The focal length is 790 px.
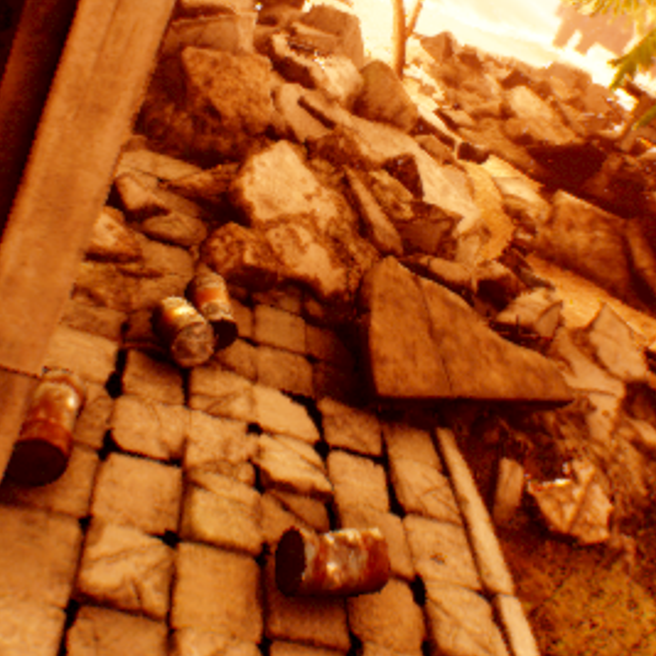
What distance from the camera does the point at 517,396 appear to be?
453 inches

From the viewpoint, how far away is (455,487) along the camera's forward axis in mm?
9953

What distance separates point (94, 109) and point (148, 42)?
1.09ft

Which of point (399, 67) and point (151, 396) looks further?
point (399, 67)

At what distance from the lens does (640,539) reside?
12.7 meters

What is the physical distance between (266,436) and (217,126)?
22.5ft

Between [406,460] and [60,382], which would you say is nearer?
[60,382]

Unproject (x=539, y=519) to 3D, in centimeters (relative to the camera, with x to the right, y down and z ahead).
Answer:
(259, 223, 1026)

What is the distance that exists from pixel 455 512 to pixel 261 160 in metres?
6.29

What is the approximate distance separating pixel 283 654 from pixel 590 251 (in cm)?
1519

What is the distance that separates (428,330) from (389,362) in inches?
42.2

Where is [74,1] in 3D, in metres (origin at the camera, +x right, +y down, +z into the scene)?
(-0.93, -1.20, 2.71)

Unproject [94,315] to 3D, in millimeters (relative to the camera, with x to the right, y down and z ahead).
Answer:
(-2878, -224, 9862)

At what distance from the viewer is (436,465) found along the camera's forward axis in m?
10.3

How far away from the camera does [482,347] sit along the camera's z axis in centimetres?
1157

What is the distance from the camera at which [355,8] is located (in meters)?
38.9

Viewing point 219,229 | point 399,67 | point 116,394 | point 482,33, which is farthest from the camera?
point 482,33

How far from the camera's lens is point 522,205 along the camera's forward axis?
20.6m

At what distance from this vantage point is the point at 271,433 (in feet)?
30.9

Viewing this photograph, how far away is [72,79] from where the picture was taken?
2760 mm

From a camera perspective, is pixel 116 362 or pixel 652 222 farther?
pixel 652 222

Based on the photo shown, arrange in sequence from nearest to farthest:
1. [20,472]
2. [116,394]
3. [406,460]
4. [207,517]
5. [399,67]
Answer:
[20,472] < [207,517] < [116,394] < [406,460] < [399,67]

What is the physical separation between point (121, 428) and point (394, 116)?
12.0m
